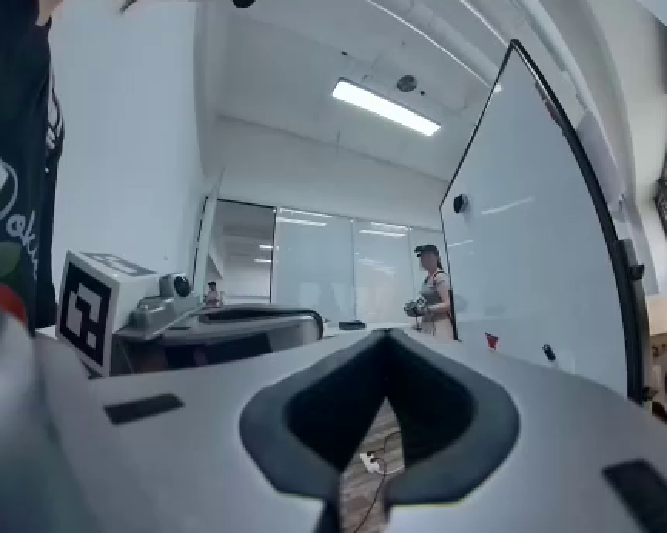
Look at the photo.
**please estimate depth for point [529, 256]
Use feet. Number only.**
1.6

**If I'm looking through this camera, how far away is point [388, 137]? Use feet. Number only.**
10.1

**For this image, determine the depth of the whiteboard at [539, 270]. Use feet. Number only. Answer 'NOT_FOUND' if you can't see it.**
1.5

